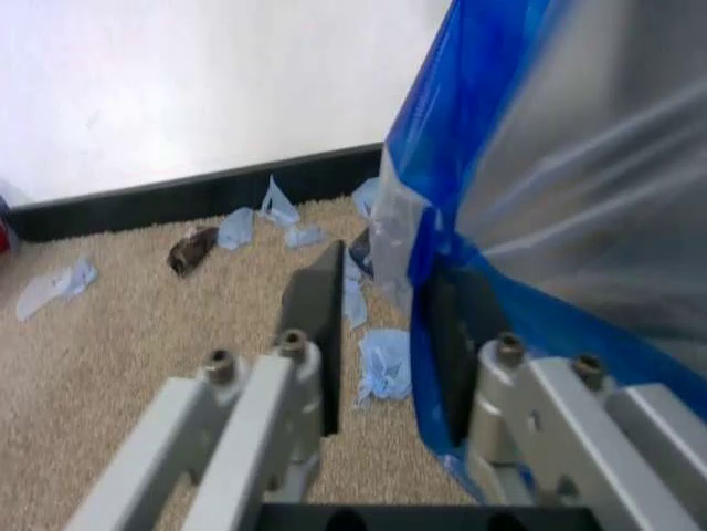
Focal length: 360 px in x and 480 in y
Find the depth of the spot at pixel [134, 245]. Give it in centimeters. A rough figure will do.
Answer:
49 centimeters.
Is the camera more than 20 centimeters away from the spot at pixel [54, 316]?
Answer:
Yes.
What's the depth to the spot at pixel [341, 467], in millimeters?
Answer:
269 millimeters.
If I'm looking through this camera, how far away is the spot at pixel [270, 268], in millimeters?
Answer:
413 millimeters.
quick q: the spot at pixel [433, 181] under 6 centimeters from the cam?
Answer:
No.
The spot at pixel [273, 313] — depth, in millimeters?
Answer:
372 millimeters.
